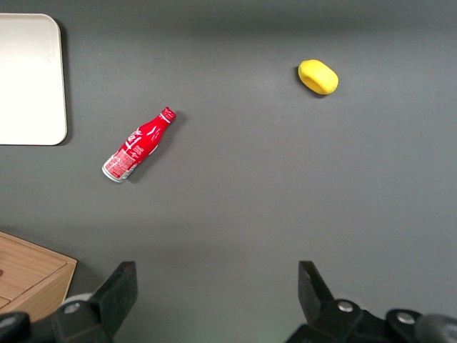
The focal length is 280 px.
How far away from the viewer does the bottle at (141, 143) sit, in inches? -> 21.4 in
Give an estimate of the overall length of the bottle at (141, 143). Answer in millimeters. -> 190 mm
